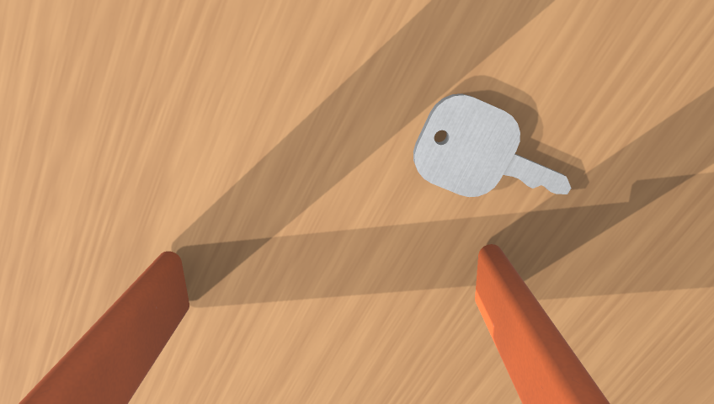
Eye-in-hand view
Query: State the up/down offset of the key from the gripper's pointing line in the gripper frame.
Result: 41mm up relative to the gripper axis.
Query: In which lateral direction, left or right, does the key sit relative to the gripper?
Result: Right.
